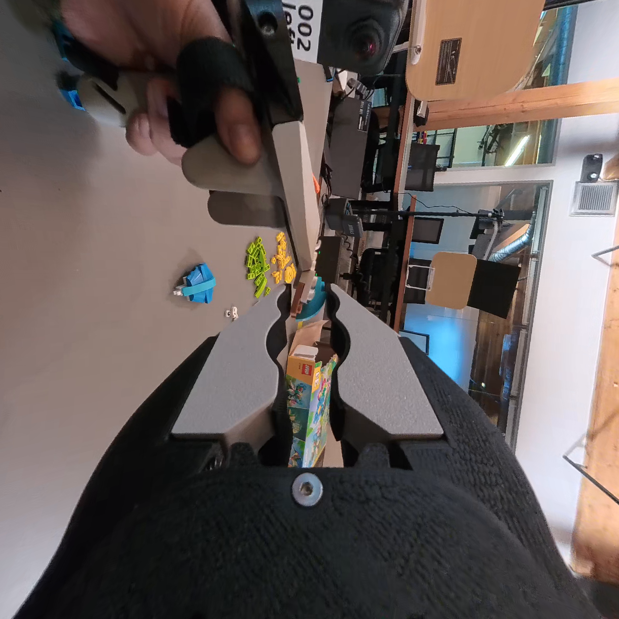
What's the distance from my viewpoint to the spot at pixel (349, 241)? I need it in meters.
About 3.51 meters from the camera.

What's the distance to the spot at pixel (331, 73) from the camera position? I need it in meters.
Approximately 0.51 meters.

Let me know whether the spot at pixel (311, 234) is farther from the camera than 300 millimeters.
no

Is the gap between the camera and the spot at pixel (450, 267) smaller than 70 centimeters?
no

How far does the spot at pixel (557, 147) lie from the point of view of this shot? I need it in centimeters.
It's roughly 319 centimeters from the lens.

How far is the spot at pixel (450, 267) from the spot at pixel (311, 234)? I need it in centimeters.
The distance is about 168 centimeters.

